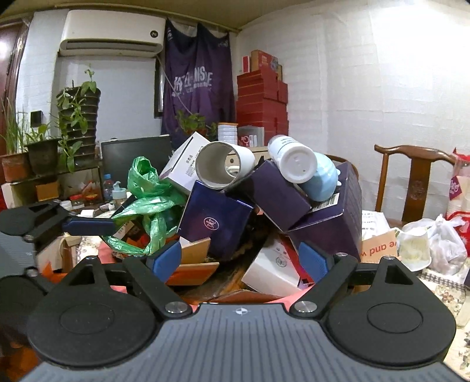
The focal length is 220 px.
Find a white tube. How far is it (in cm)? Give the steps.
Pixel: (223, 164)
Edge pixels: (196, 159), (249, 173)
Size in pixels = √((249 − 196)² + (173 − 159)²) = 55 px
Actual size ≈ 4.8 cm
Distance = focal length × actual size / size in pixels = 220 × 4.8 / 55 = 19.2 cm
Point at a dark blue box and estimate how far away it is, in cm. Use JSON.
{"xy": [214, 220], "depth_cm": 19.7}
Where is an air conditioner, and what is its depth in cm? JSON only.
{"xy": [112, 32], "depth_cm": 106.4}
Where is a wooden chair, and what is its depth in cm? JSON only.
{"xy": [417, 176], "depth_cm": 78.5}
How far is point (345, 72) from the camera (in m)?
1.273
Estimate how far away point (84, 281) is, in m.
0.066
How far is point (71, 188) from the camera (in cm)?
88.6
